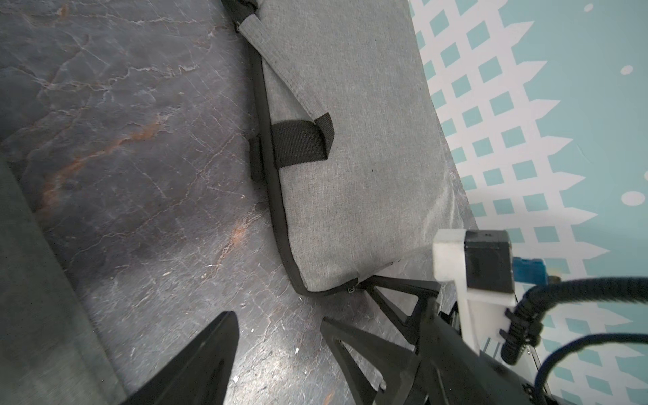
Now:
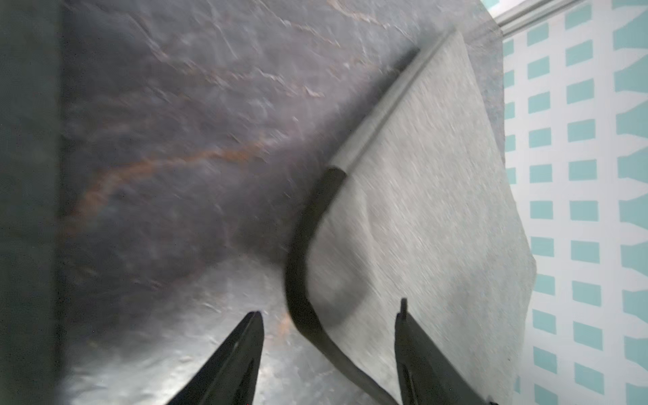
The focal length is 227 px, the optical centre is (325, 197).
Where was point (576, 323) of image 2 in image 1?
[514, 165]
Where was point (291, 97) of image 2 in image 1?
[170, 78]
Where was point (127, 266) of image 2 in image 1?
[95, 228]
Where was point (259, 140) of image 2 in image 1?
[156, 119]
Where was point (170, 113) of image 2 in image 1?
[77, 123]
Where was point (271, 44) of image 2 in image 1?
[134, 44]
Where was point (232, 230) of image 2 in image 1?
[163, 186]
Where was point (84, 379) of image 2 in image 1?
[100, 298]
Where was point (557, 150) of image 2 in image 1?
[454, 29]
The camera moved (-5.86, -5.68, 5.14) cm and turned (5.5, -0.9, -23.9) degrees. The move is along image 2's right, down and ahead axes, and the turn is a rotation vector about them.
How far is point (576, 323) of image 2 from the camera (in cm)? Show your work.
Same point in image 1: (514, 165)
Lens distortion: small, but non-square pixels can throw off triangulation
Depth ≈ 36.1 cm
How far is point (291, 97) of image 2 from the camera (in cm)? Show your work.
Same point in image 1: (170, 78)
Lens distortion: small, but non-square pixels can throw off triangulation
Depth ≈ 14.8 cm
